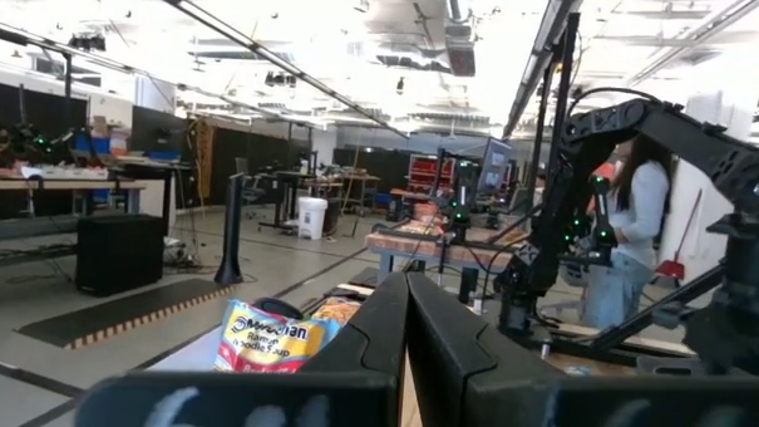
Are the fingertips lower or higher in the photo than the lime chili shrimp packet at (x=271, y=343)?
Higher.
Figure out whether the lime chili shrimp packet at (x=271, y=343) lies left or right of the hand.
Left.
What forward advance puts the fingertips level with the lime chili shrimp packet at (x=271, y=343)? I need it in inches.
Around 10.9 inches.
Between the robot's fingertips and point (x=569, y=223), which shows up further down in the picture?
The robot's fingertips.
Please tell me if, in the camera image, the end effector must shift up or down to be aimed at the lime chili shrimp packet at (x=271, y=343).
Down.
